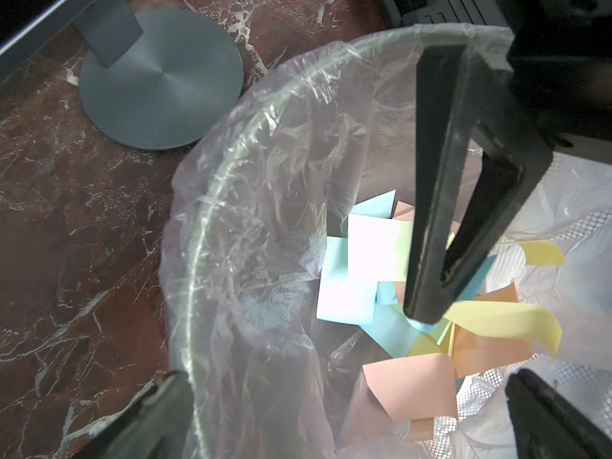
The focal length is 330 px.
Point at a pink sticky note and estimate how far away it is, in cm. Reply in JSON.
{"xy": [412, 385], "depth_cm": 25.9}
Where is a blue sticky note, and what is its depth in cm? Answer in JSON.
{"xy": [389, 329], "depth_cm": 29.1}
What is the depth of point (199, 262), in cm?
11.6
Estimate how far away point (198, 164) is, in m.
0.129
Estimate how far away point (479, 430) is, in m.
0.222
